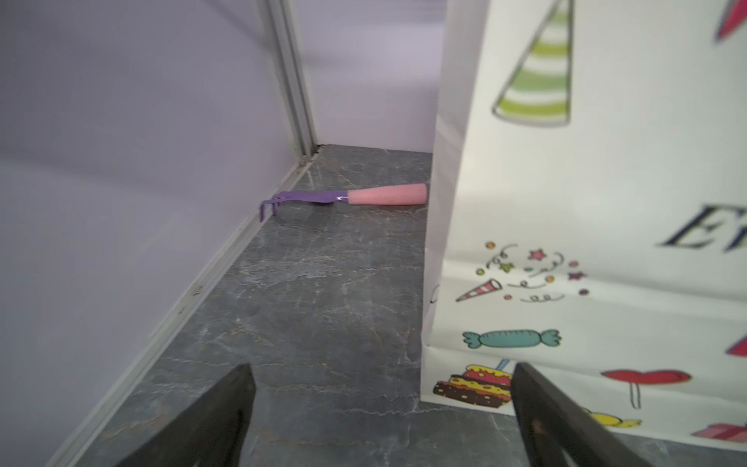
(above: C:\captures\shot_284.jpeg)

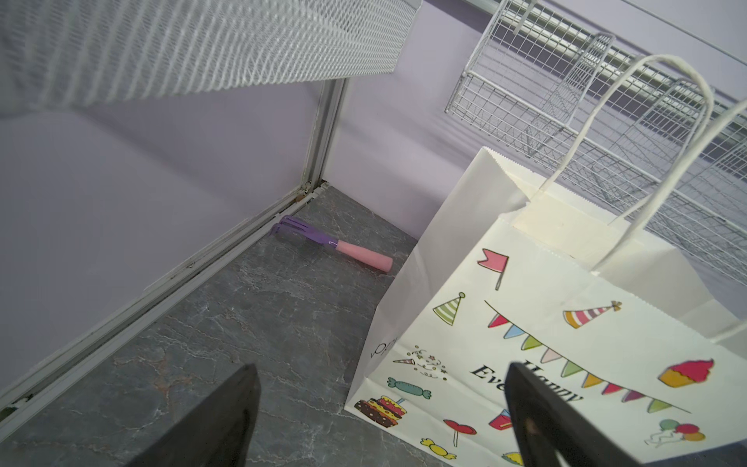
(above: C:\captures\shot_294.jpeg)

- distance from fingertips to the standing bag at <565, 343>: 145mm.
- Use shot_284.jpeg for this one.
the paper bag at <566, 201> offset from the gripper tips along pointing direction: 14mm.
